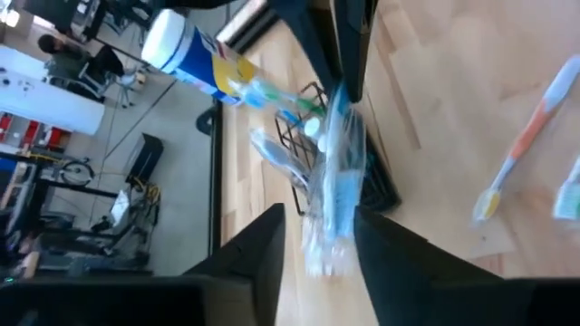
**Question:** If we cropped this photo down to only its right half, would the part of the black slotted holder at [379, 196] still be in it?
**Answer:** yes

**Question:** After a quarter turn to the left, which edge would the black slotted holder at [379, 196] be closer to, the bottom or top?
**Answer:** top

